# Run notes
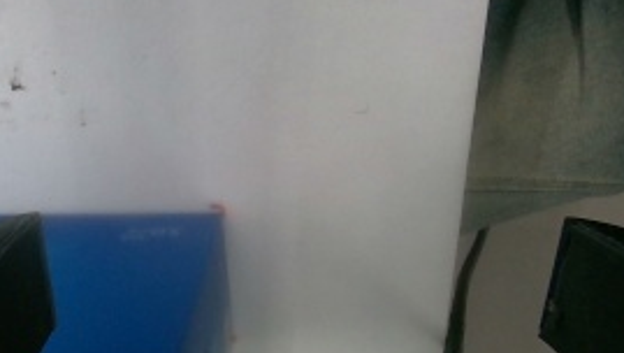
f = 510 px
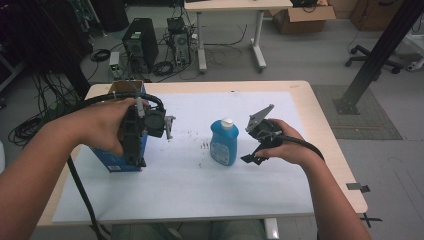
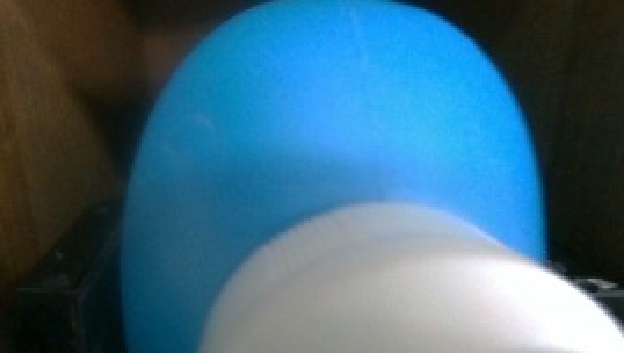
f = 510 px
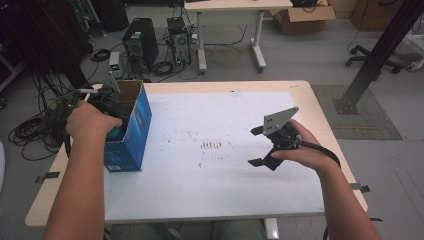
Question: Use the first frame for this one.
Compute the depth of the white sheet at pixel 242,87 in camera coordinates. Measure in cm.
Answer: 28.2

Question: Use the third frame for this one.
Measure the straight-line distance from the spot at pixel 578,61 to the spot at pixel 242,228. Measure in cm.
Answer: 6.1

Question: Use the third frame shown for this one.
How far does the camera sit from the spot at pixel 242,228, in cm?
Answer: 7.6

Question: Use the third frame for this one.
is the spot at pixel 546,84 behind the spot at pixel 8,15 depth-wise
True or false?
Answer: True.

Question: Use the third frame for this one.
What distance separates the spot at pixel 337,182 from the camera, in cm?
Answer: 7.8

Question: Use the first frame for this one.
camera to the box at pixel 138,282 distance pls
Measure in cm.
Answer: 22.6

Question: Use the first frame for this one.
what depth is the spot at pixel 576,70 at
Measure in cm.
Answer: 41.0

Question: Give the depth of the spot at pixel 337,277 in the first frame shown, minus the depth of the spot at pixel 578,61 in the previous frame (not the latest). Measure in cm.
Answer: 23.4

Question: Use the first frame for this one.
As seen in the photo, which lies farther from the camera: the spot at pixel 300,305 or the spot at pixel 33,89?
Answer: spot at pixel 300,305

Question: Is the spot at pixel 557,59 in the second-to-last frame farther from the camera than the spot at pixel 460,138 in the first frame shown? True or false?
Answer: False.

